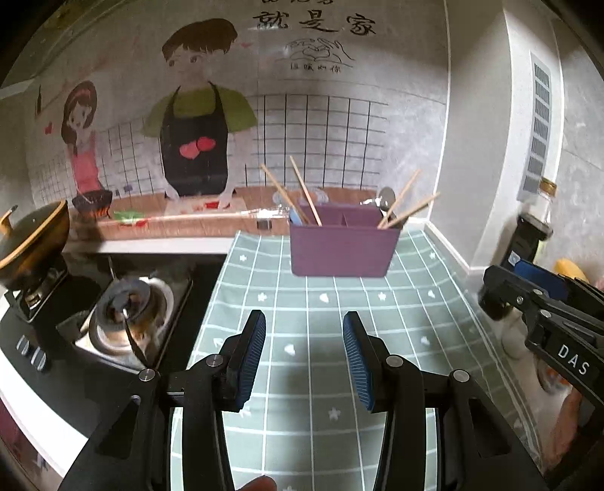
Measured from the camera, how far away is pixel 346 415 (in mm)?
210

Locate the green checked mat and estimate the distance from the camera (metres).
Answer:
(314, 351), 0.287 metres

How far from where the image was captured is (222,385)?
2.65 inches

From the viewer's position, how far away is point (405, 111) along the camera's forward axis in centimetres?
37.2

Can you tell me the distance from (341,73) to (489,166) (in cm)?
31.5

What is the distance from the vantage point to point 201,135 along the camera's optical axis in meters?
0.40

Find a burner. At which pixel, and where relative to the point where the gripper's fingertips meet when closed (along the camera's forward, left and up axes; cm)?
(128, 306), offset (15.2, 27.3, -4.5)

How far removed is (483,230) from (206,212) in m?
0.57

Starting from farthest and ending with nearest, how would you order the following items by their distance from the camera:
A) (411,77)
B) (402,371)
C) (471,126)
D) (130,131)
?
(130,131)
(411,77)
(471,126)
(402,371)

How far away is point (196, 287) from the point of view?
1.216ft

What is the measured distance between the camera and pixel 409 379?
6.4 cm

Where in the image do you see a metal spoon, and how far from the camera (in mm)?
(385, 198), 402 mm

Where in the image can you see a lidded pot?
[30,234]

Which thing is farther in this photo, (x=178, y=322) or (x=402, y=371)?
(x=178, y=322)

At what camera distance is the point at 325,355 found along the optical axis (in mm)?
281

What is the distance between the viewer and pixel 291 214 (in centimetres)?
35.1

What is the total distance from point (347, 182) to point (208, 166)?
296 mm

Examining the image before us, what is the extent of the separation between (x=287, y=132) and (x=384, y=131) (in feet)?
0.63

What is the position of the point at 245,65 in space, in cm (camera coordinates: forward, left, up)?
(32.1, 10.8, 35.9)

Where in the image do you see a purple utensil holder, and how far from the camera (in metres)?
(341, 247), 0.375 metres

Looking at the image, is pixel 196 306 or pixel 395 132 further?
pixel 395 132

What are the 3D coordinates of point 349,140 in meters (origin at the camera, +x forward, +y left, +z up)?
(0.415, -0.092, 0.227)
